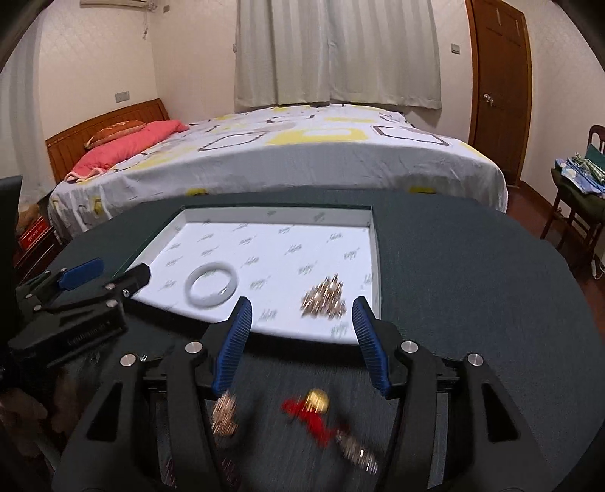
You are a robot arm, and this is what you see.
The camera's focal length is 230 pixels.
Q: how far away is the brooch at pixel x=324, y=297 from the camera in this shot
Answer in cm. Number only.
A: 22.3
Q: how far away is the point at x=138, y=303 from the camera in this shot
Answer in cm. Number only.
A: 20.9
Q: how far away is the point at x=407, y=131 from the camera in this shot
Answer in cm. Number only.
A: 64.5
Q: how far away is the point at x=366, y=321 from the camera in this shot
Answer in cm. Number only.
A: 9.6
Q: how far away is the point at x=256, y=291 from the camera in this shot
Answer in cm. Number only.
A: 25.4
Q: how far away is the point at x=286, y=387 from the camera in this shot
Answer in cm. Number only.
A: 16.7
